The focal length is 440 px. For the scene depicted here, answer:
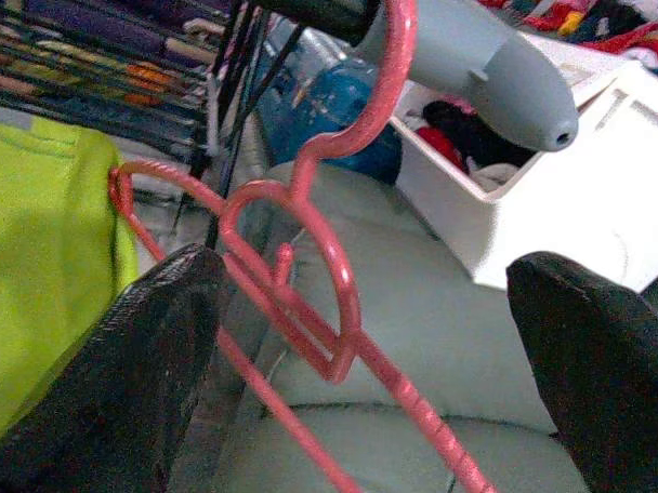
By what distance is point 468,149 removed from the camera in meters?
0.622

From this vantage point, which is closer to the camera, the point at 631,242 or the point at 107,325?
the point at 107,325

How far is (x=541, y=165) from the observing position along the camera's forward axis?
1.477 ft

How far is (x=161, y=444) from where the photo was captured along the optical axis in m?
0.073

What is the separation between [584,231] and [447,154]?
211 millimetres

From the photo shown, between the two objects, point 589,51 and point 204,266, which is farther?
point 589,51

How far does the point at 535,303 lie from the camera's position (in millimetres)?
90

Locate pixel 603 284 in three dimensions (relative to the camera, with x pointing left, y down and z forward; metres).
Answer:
(-0.048, 0.007, 0.076)

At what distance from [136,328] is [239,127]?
1.924ft

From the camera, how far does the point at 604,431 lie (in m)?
0.071

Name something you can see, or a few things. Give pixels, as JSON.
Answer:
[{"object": "grey cap", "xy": [484, 69]}, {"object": "empty red hanger", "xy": [312, 276]}]

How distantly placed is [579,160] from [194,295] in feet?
1.566

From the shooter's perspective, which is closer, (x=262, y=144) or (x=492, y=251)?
(x=492, y=251)

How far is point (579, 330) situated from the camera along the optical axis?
0.075 m

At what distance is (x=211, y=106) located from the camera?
29.44 inches

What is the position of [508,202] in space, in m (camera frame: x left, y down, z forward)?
(-0.196, -0.048, 0.477)

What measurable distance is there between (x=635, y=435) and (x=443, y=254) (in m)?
0.486

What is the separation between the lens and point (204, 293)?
8.4 cm
